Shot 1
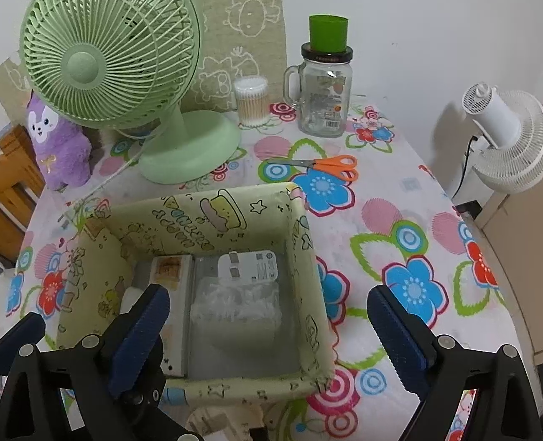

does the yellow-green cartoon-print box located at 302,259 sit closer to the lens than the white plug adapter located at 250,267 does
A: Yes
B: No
A
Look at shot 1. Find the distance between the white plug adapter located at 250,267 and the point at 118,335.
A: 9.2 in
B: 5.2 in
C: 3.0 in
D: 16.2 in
B
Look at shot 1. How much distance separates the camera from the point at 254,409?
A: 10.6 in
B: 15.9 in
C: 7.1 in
C
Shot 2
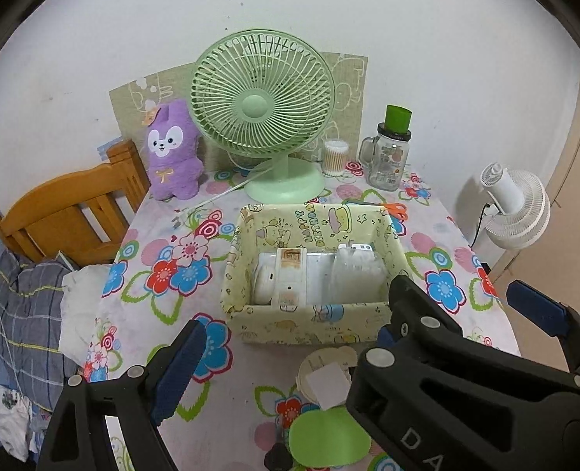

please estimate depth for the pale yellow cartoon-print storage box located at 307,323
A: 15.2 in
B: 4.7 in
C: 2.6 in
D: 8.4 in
D
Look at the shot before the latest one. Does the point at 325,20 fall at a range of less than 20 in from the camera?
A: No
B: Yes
B
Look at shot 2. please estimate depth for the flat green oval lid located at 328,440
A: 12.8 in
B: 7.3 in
B
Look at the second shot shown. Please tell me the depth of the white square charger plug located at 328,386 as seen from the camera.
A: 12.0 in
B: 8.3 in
B
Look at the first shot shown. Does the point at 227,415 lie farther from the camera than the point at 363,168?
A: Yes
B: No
B
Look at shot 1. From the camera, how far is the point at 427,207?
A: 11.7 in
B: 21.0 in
A
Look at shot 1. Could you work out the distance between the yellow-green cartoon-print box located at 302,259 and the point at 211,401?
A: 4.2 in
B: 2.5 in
A
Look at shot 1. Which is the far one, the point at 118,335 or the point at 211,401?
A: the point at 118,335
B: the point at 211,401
B
